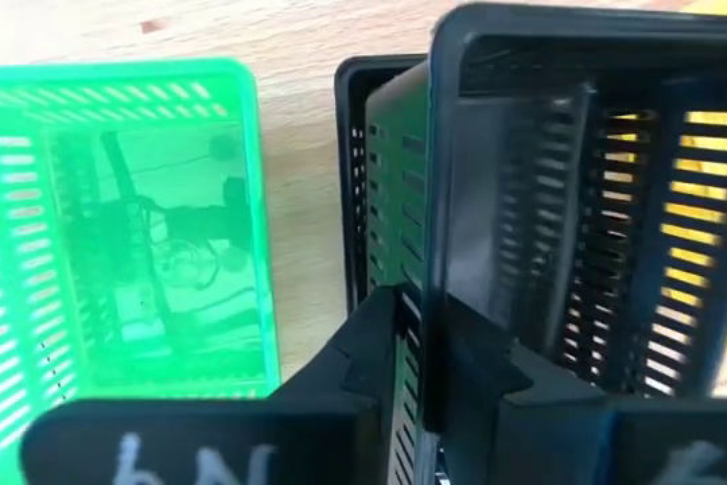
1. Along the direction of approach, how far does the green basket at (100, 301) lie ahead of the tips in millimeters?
89
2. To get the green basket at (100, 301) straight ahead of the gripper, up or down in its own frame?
down
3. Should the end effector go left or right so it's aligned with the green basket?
left
